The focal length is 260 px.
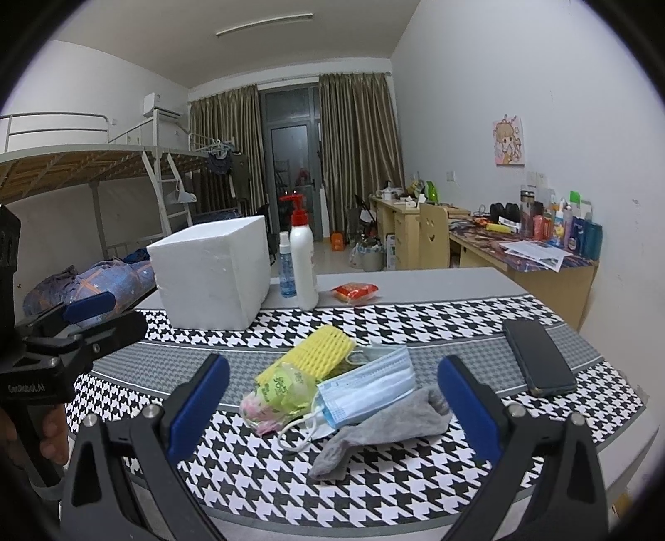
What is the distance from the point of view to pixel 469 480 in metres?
0.141

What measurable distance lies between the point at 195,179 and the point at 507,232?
4199mm

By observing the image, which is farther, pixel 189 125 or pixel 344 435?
pixel 189 125

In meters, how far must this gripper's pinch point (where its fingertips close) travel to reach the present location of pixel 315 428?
0.122

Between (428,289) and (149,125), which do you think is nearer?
(428,289)

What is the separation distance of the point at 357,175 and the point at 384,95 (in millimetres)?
1396

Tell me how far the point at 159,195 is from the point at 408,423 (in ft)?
6.691

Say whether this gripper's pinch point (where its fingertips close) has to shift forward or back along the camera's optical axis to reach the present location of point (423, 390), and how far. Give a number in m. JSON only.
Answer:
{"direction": "forward", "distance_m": 0.067}

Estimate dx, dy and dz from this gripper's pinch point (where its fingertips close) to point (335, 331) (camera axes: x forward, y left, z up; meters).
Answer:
(0.171, -0.002, -0.019)

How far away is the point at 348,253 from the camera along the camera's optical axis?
3.335 meters

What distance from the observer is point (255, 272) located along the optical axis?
1.433ft

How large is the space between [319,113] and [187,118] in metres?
2.201

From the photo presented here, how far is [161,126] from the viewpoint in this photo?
2.466 m

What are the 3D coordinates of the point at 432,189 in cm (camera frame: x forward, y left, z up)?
(234.2, -101.1, 96.9)

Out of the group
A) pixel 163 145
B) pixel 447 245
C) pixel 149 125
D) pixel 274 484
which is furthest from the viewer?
pixel 163 145

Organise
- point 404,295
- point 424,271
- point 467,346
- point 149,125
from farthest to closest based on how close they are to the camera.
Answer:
point 149,125 > point 424,271 > point 404,295 > point 467,346

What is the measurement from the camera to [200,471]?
16.1 cm

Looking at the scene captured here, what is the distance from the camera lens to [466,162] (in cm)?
162.9

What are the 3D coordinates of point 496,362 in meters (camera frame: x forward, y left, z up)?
(0.268, -0.211, -0.101)

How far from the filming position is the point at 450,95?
1.549 meters

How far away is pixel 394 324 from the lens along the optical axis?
0.381 meters

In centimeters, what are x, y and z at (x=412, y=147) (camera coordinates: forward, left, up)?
(284.8, -102.7, 176.4)

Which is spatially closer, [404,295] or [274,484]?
[274,484]

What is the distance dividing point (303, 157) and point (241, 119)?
46.63 inches

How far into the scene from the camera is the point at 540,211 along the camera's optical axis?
2.798 ft

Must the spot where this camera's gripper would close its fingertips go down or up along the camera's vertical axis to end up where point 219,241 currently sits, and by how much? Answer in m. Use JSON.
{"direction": "up", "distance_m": 0.096}

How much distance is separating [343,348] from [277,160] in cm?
396.4
